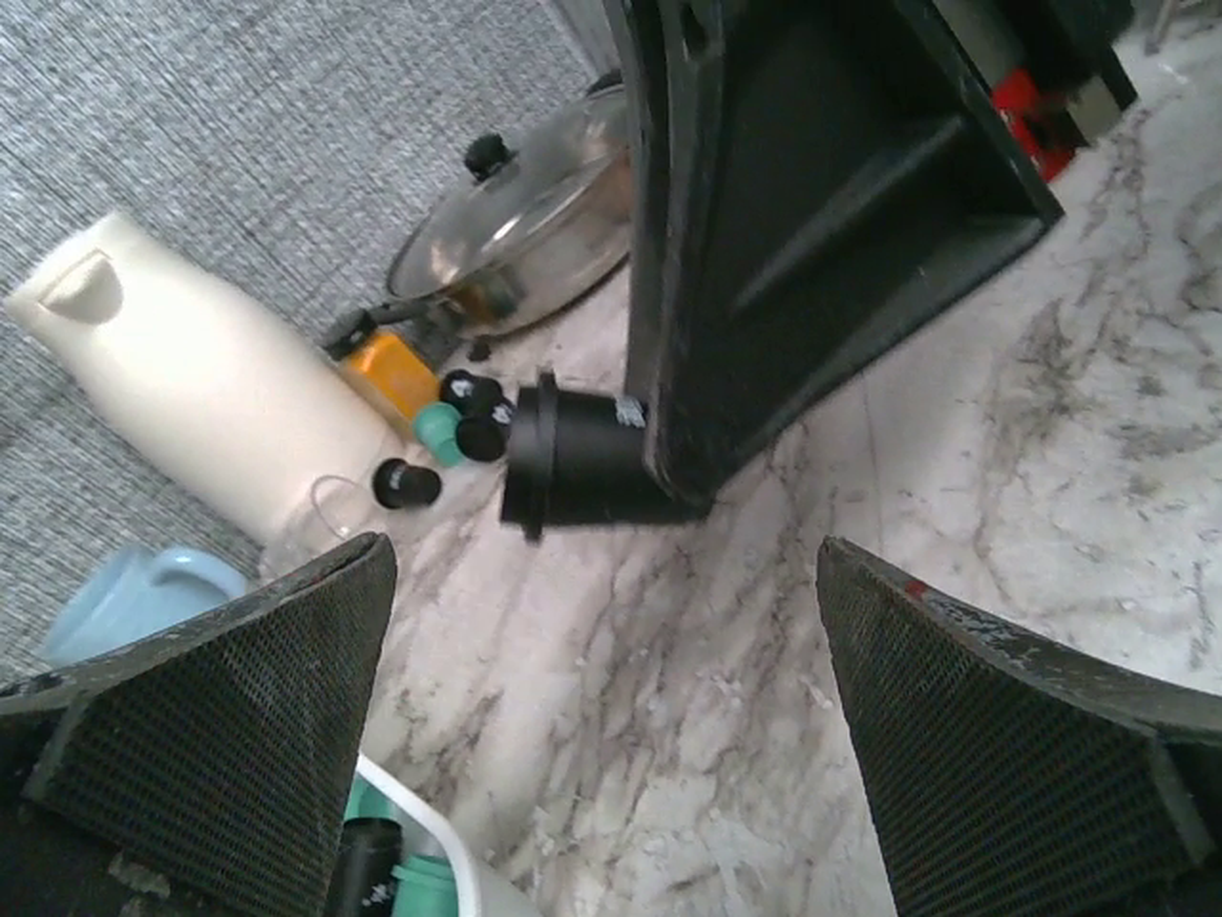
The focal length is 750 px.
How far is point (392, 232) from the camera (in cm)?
70.9
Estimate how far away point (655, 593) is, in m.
0.343
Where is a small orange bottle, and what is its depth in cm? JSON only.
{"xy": [371, 354], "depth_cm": 52.8}
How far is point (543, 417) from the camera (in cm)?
14.6
